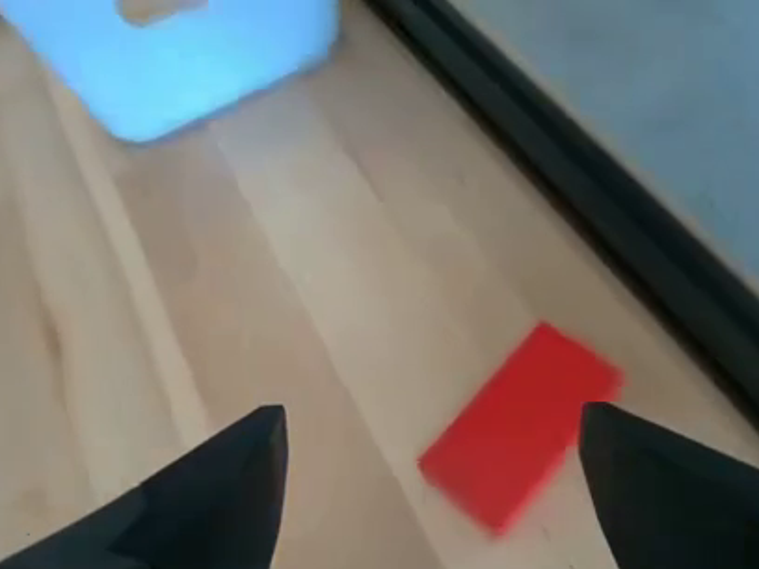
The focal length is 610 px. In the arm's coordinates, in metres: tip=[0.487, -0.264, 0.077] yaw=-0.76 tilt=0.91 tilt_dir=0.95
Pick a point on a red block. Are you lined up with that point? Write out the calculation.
Red block: pixel (523, 452)
Where the gripper would land if lowered vertically: (467, 536)
Error right in the picture ≈ 0.019 m
Error up in the picture ≈ 0.021 m
Picture right, in the arm's axes = (cos(yaw), sin(yaw)) = (cos(-0.76), sin(-0.76)) = (0.725, -0.689)
Picture up, in the arm's axes = (-sin(yaw), cos(yaw)) = (0.689, 0.725)
Move = error right × picture right + error up × picture up = 0.019 × (0.725, -0.689) + 0.021 × (0.689, 0.725) = (0.028, 0.002) m
New position = tip + move = (0.487, -0.264) + (0.028, 0.002) = (0.515, -0.262) m
Distance to move = √(0.028² + 0.002²) = 0.028 m
Lined up (within 0.02 m)? 0.028 ≥ 0.02, so no
